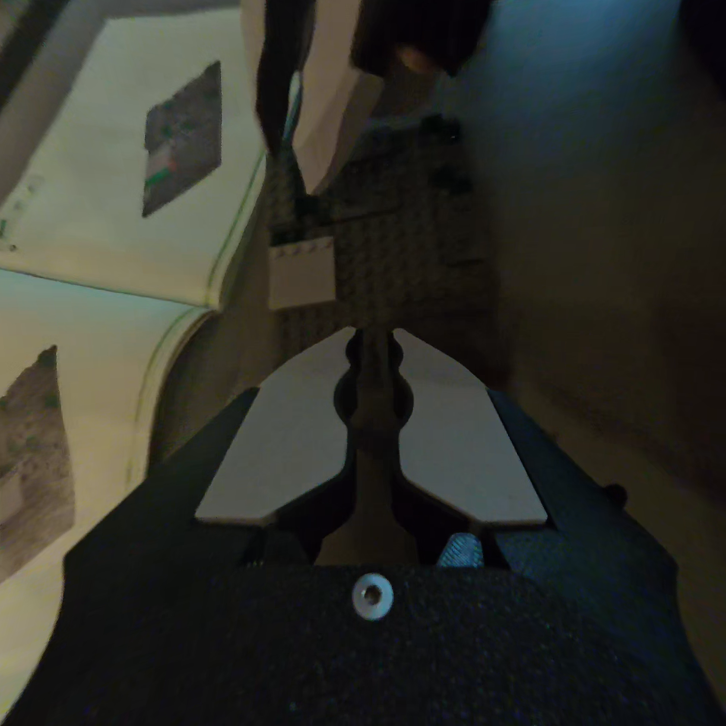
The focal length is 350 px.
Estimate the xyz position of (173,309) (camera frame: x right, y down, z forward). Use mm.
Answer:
(-91, -26, 173)

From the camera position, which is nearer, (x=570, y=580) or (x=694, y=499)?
(x=570, y=580)

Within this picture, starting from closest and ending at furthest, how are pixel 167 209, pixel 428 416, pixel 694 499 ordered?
pixel 428 416, pixel 694 499, pixel 167 209

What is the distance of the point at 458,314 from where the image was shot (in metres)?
0.144

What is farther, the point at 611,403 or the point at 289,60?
the point at 289,60

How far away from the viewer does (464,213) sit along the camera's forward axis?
152 mm

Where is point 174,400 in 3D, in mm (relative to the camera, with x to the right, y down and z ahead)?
(-90, 18, 172)

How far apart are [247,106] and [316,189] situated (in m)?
0.099

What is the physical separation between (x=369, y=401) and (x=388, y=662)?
106 millimetres

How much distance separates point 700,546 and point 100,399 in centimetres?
23.5

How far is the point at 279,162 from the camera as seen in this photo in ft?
0.580

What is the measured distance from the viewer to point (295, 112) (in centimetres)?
19.1

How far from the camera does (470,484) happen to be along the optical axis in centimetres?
6.9

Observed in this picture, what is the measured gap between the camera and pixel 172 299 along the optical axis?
18.3cm

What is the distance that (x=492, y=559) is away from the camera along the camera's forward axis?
0.198 feet

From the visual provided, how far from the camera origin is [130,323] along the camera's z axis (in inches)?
6.73

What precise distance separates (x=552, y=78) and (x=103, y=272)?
0.251 meters

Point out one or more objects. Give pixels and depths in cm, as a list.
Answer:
- studded grey baseplate (394, 265): 15.4 cm
- open instruction booklet (112, 193): 21.2 cm
